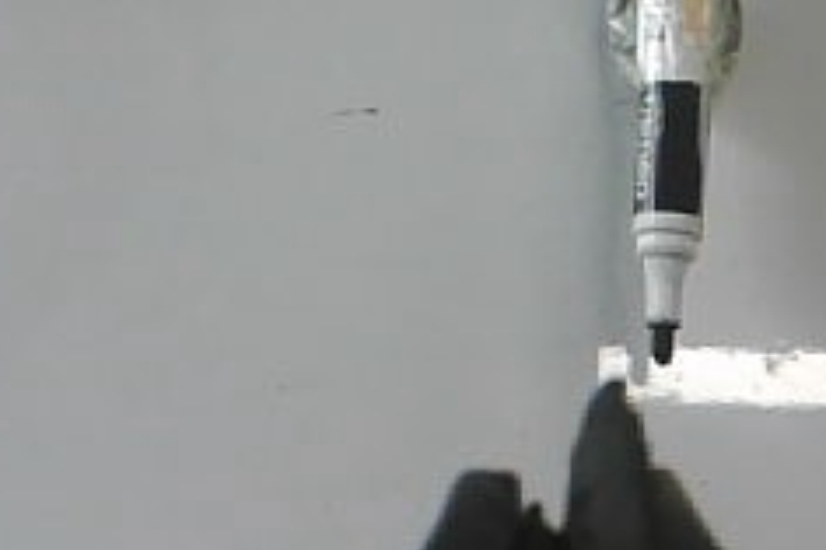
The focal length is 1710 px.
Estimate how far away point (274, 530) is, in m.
0.360
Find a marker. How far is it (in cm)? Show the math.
Location: (677, 33)
Endpoints: (610, 52), (736, 52)
Size in pixels = 736 - 610 = 126 px
Real size ≈ 2.8 cm
Distance = focal length * real size / size in pixels = 1710 * 2.8 / 126 = 38.0 cm
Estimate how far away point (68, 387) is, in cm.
36.3
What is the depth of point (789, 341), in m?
0.372
